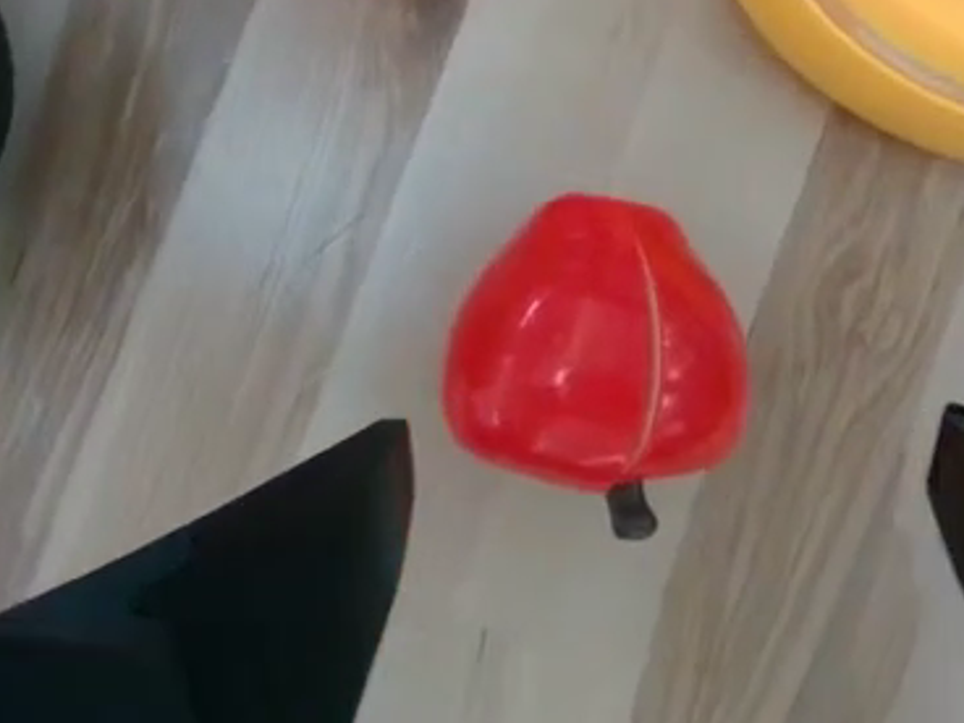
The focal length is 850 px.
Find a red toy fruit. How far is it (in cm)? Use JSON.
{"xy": [598, 349], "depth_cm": 14.2}
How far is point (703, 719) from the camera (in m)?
0.199
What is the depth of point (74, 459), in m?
0.183
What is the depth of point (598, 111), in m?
0.195
